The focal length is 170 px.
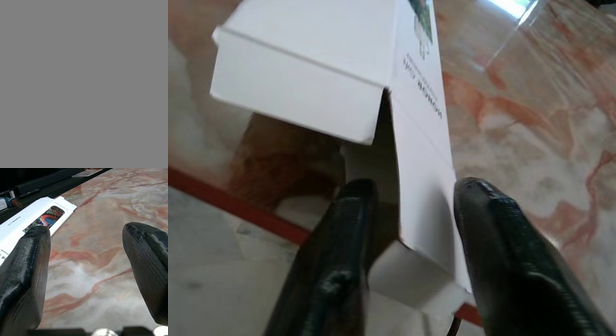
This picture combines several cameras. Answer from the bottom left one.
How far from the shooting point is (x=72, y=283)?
0.718 ft

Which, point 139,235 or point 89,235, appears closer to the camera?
point 139,235

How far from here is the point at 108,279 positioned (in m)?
0.216

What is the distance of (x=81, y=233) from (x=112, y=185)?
32.0cm

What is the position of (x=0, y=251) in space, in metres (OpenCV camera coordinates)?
(-0.131, -0.001, 0.259)

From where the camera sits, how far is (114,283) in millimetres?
210

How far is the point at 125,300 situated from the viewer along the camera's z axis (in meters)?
0.188

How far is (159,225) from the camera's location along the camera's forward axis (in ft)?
0.994

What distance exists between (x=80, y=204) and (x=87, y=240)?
19.6 cm

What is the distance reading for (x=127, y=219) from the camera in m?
0.338

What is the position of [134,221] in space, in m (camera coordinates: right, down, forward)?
(0.095, -0.059, 0.330)

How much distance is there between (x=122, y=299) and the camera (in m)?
0.190

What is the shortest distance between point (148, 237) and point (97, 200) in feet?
1.347

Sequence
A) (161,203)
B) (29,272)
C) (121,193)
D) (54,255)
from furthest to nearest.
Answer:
(121,193) → (161,203) → (54,255) → (29,272)

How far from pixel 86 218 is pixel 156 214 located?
14.0 centimetres

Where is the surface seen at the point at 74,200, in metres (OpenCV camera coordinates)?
(-0.030, -0.149, 0.492)

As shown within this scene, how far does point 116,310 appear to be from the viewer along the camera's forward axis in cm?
18.0

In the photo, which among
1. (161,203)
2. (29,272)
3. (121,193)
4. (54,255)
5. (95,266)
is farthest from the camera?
(121,193)

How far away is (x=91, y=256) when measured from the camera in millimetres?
259

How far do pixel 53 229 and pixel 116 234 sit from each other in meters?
0.124

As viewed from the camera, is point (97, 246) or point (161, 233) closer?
point (161, 233)

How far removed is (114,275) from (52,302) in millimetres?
83

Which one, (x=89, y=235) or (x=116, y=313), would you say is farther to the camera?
(x=89, y=235)
